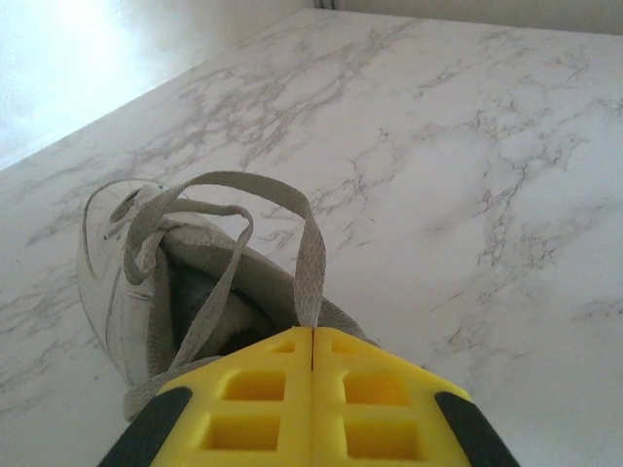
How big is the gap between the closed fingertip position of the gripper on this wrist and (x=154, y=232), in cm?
8.9

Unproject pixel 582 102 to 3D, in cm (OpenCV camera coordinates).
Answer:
(24.3, -11.5, 33.6)

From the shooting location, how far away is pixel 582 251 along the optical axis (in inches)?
9.12

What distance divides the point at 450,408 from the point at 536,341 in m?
0.172

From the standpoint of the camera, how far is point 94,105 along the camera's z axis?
48.3 centimetres

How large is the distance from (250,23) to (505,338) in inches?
23.36

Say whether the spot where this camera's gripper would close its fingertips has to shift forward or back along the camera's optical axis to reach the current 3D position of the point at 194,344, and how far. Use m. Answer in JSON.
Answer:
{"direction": "forward", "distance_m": 0.033}

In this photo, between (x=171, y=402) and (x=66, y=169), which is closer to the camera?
(x=171, y=402)

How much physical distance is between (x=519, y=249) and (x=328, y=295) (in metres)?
0.125

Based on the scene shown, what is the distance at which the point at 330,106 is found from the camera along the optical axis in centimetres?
40.9

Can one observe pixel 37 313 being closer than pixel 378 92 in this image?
Yes

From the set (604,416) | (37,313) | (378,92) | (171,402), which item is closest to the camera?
(171,402)

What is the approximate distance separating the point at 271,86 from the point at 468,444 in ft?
1.548

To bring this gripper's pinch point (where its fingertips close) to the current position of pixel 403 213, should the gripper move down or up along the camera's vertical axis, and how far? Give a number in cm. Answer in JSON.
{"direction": "up", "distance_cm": 4.3}

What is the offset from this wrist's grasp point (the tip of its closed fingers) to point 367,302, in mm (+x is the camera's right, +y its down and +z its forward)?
(34, 13, 138)

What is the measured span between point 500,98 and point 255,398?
384mm

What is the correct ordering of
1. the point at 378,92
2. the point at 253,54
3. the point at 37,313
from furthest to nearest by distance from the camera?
the point at 253,54, the point at 378,92, the point at 37,313

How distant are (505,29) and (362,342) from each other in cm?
52.8

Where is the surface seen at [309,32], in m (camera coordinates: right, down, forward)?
(-0.002, -0.304, 0.578)

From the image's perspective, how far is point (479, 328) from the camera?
21.0 centimetres

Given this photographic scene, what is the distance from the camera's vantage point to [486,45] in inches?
17.65

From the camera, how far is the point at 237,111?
439 mm

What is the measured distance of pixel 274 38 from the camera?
0.587 metres

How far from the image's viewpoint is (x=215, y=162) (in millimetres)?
371

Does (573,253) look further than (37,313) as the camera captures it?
No

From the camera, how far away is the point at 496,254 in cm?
24.1

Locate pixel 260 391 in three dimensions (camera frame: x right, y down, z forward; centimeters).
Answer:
(-1.0, 3.1, 7.4)
